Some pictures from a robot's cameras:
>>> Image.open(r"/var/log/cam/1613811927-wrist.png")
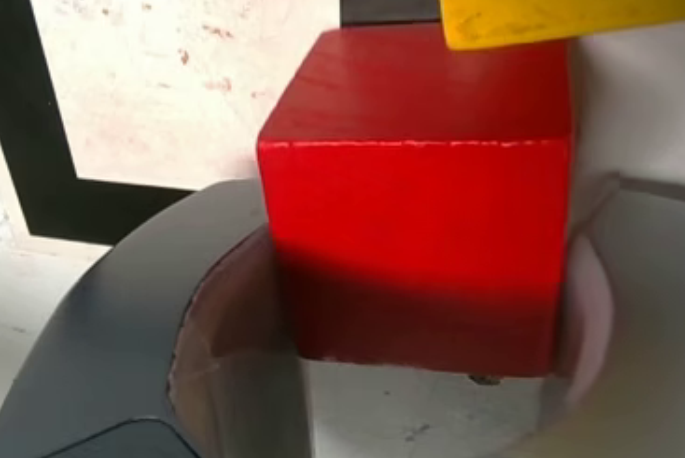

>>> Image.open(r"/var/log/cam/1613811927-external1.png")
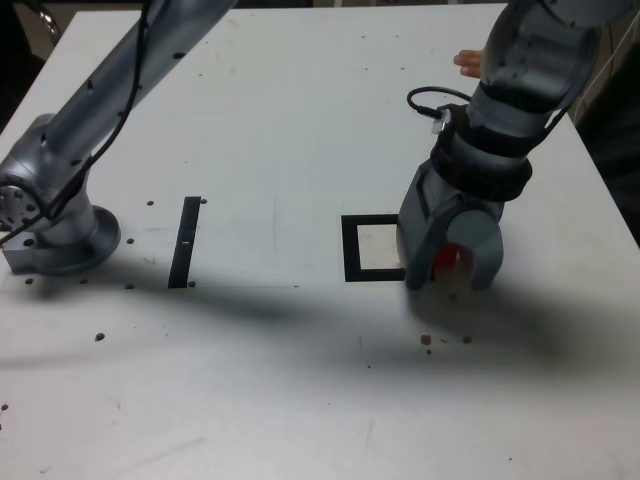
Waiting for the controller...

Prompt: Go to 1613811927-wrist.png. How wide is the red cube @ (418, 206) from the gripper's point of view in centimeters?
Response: 3.9

